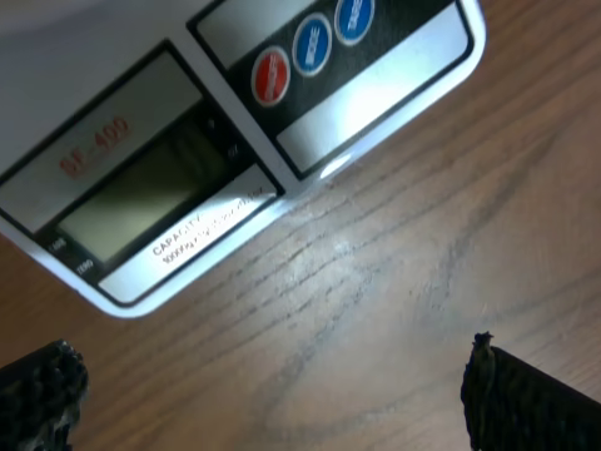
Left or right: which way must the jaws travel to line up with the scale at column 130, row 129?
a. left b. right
a. left

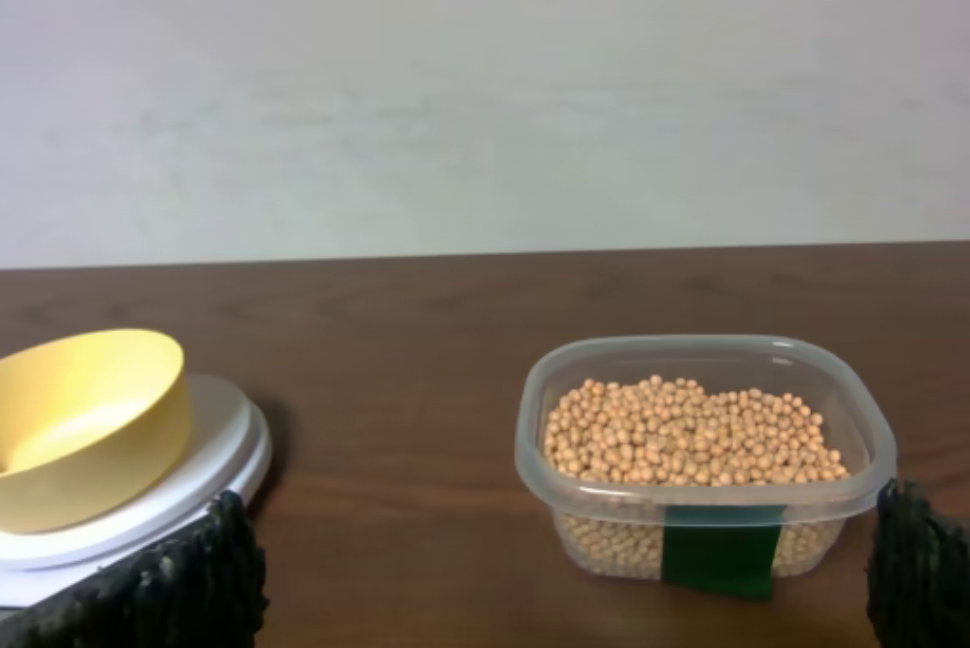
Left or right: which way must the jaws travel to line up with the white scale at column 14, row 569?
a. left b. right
a. left

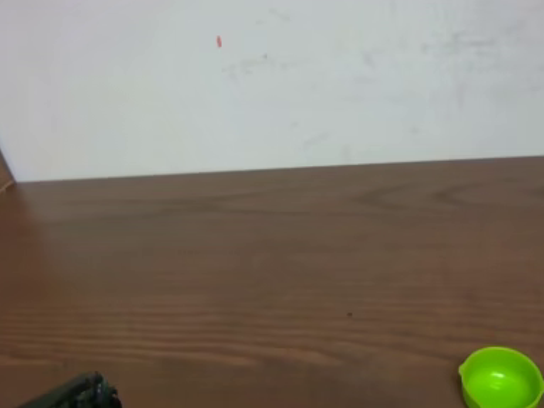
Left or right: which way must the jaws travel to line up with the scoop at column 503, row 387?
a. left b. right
b. right

